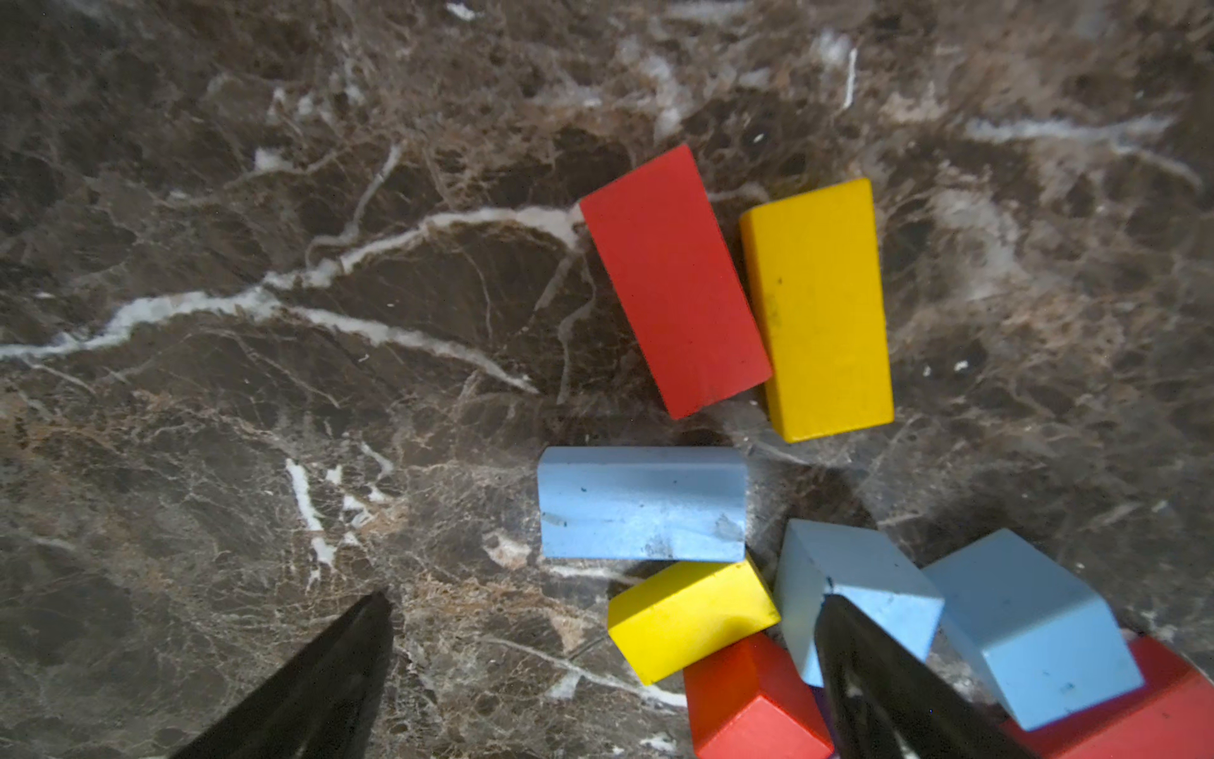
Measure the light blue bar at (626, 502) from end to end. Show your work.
Real span ≈ 5.9 cm
Edges: (539, 500), (745, 505)
Span in pixels = √((745 - 539)² + (505 - 500)²) = 206 px
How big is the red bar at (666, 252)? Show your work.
Real span ≈ 5.9 cm
Edges: (631, 172), (729, 396)
Span in pixels = √((729 - 631)² + (396 - 172)²) = 244 px
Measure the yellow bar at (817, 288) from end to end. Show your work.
Real span ≈ 5.9 cm
Edges: (803, 193), (838, 432)
Span in pixels = √((838 - 803)² + (432 - 193)²) = 242 px
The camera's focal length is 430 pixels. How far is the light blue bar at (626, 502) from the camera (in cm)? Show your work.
Depth = focal length · real span / span in pixels = 430 · 5.9 / 206 = 12.3 cm
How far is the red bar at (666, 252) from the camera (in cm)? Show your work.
Depth = focal length · real span / span in pixels = 430 · 5.9 / 244 = 10.4 cm
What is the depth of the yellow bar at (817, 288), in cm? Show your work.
Depth = focal length · real span / span in pixels = 430 · 5.9 / 242 = 10.5 cm
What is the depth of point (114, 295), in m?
0.138
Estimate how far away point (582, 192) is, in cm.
12.0
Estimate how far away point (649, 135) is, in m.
0.115
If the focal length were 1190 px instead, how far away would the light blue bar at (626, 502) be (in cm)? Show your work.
Depth = focal length · real span / span in pixels = 1190 · 5.9 / 206 = 34.1 cm
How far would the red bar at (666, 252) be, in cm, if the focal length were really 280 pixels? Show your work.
Depth = focal length · real span / span in pixels = 280 · 5.9 / 244 = 6.8 cm
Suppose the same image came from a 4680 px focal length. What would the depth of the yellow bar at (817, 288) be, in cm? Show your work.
Depth = focal length · real span / span in pixels = 4680 · 5.9 / 242 = 114.1 cm
